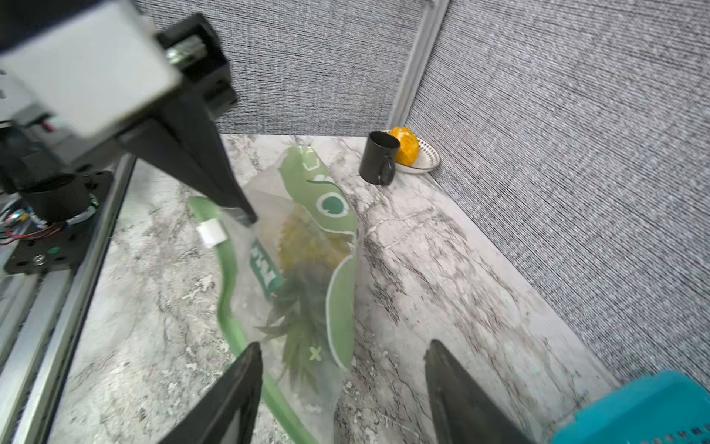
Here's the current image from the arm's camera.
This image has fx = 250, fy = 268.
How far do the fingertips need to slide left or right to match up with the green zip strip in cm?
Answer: Laterally, the green zip strip lies away from the gripper tips by 8.7 cm left.
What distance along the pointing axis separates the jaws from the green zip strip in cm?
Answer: The forward offset of the green zip strip from the gripper's fingertips along the tool axis is 7.3 cm.
